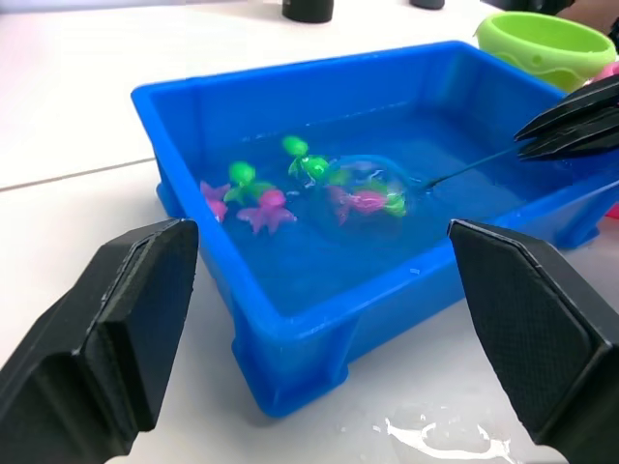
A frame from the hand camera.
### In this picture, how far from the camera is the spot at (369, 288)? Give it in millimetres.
148 millimetres

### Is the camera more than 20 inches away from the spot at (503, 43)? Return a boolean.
false

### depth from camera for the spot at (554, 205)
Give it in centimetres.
19.1 centimetres

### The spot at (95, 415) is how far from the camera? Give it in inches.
2.4 inches

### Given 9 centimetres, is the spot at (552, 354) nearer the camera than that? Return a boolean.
true

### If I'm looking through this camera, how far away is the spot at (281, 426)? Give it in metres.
0.182 metres

